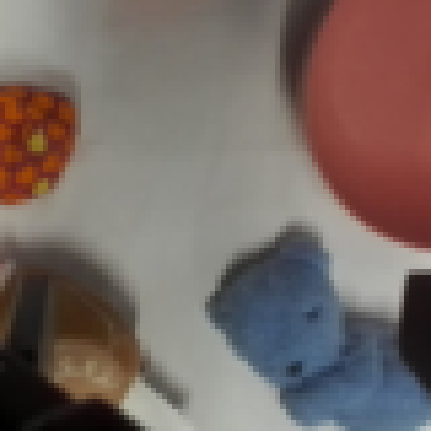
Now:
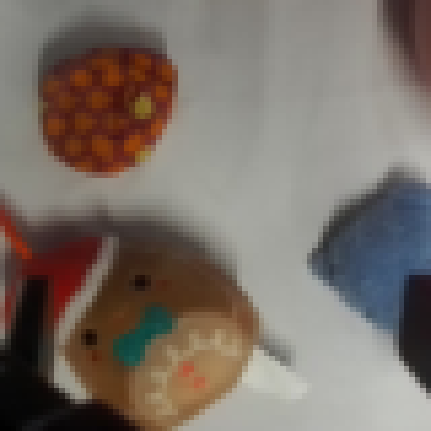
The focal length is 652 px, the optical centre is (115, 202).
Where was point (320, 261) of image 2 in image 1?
[214, 307]
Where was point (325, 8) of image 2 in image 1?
[227, 69]
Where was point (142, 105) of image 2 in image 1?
[37, 141]
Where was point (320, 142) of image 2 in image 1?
[220, 193]
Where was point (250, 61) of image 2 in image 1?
[155, 112]
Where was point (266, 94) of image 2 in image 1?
[169, 143]
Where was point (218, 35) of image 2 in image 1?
[125, 84]
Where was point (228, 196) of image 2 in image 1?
[131, 236]
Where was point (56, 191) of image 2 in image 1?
out of view
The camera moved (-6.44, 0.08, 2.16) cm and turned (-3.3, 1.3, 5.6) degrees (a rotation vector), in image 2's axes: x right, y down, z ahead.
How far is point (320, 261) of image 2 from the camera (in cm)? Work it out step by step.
Same point in image 1: (214, 307)
Lens distortion: small
With the camera's turn undone = (214, 307) rotated by (3.3, -1.3, -5.6) degrees = (206, 259)
Parallax in x = 206 - 320 = -114 px
Pixels from centre = 206 - 115 = 91 px
Depth = (focal length · move right - pixels from centre · move ahead) / parallax = (652 · (-6.44) - 91 · 2.16) / (-114) = (-4198.88 - 196.56) / (-114) = -4395.44 / (-114) = 38.6 cm
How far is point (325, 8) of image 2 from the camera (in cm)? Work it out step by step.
Same point in image 1: (227, 69)
Lens distortion: small
With the camera's turn undone = (227, 69) rotated by (3.3, -1.3, -5.6) degrees = (198, 20)
Parallax in x = 198 - 325 = -127 px
Pixels from centre = 198 - 115 = 83 px
Depth = (focal length · move right - pixels from centre · move ahead) / parallax = (652 · (-6.44) - 83 · 2.16) / (-127) = (-4198.88 - 179.28) / (-127) = -4378.16 / (-127) = 34.5 cm
